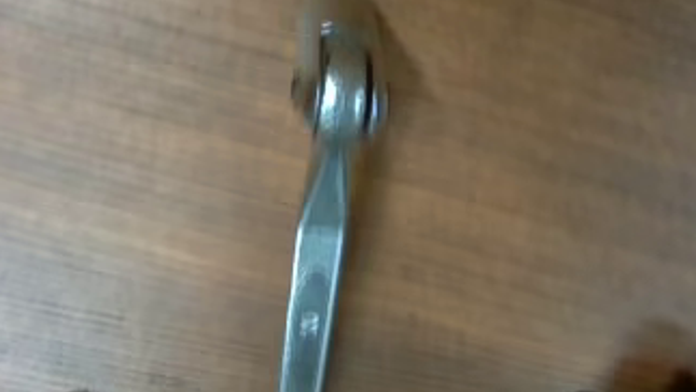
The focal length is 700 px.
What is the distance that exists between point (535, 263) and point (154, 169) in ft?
0.297

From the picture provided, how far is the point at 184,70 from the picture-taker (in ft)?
0.484

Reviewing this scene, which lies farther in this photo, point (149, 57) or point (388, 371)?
point (388, 371)

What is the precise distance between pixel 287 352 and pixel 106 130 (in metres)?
0.065

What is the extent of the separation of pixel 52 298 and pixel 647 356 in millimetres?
146

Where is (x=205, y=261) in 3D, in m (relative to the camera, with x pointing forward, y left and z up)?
(0.162, 0.033, -0.015)

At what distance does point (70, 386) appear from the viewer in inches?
6.80

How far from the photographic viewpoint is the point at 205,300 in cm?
16.6

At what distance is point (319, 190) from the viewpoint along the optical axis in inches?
5.79

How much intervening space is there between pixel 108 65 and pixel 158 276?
0.164ft

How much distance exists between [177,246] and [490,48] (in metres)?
0.083

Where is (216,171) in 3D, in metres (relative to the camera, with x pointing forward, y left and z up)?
(0.155, 0.029, 0.006)

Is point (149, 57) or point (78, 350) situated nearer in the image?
point (149, 57)

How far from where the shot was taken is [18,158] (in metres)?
0.152

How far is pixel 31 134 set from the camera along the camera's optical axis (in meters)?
0.151

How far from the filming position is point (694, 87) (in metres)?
0.153

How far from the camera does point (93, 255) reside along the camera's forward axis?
0.528 ft

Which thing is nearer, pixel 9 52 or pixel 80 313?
pixel 9 52

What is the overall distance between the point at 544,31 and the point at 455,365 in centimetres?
8.3

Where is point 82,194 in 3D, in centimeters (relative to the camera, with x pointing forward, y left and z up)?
(15.6, 6.0, 0.0)

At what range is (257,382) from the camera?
0.174 meters
